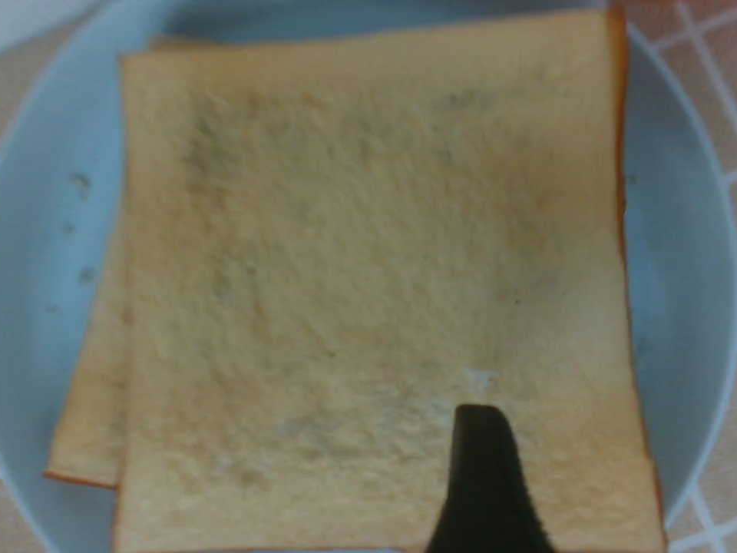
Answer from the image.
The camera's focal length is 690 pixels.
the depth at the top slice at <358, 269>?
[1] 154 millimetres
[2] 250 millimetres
1
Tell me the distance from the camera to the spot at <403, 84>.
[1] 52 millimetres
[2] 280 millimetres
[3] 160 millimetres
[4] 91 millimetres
3
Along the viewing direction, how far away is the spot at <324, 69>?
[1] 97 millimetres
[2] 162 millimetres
2
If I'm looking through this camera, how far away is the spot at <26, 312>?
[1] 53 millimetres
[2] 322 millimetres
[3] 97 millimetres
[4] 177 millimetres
4
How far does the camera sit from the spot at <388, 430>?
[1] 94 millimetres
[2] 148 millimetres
2
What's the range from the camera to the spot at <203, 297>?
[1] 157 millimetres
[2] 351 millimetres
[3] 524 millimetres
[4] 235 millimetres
1
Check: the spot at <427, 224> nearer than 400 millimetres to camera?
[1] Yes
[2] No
1
